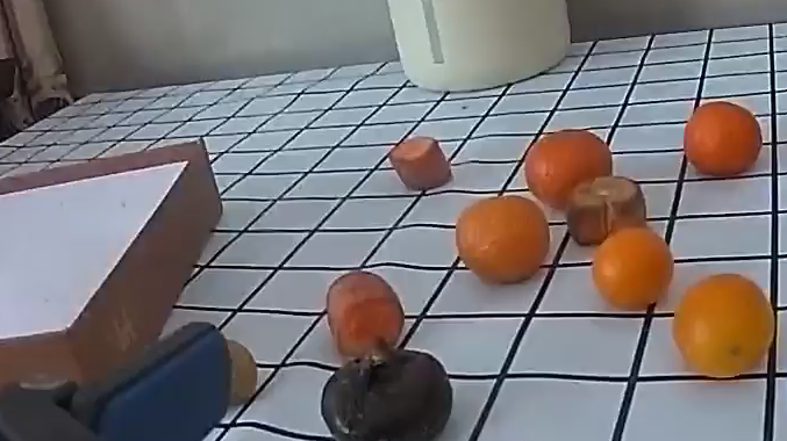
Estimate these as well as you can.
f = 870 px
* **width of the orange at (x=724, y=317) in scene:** 3.3 cm
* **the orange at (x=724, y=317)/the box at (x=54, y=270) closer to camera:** the orange
